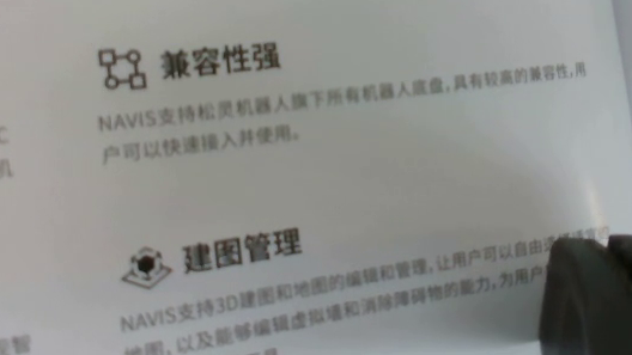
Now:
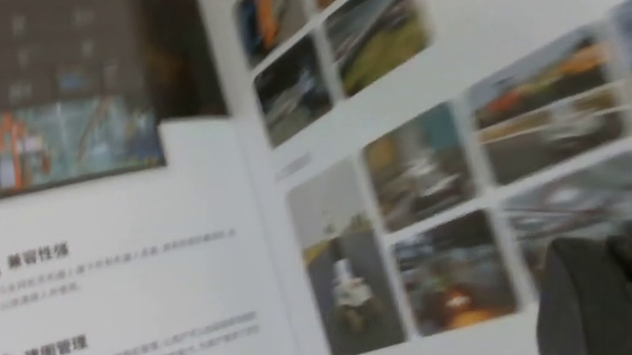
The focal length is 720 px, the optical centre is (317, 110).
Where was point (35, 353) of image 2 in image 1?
[203, 252]
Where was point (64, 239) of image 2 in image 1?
[272, 37]
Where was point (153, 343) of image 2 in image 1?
[419, 263]
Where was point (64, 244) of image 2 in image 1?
[272, 46]
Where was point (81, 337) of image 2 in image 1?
[292, 233]
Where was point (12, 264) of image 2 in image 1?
[171, 71]
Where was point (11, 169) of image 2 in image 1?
out of view
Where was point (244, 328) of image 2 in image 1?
hidden
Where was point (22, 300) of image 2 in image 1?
[185, 146]
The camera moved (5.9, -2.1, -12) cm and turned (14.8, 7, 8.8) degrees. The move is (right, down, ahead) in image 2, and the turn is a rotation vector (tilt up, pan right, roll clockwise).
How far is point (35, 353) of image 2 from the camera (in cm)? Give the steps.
In image 1: (203, 252)
Lens distortion: small
Corrected for the turn = (203, 252) rotated by (-14.8, -7, -8.8) degrees = (137, 493)
Disparity in y = 493 - 353 = 140 px
Pixels from centre = 493 - 110 = 383 px
Depth = (focal length * move down - pixels from centre * move ahead) / disparity = (720 * (-2.1) - 383 * (-12)) / 140 = (-1512 - (-4596)) / 140 = 3084 / 140 = 22.0 cm
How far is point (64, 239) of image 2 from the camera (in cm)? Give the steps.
In image 1: (272, 37)
Lens distortion: small
Corrected for the turn = (272, 37) rotated by (-14.8, -7, -8.8) degrees = (185, 239)
Disparity in x = 185 - 64 = 121 px
Pixels from centre = 185 - 317 = -132 px
Depth = (focal length * move right - pixels from centre * move ahead) / disparity = (720 * 5.9 - (-132) * (-12)) / 121 = (4248 - 1584) / 121 = 2664 / 121 = 22.0 cm
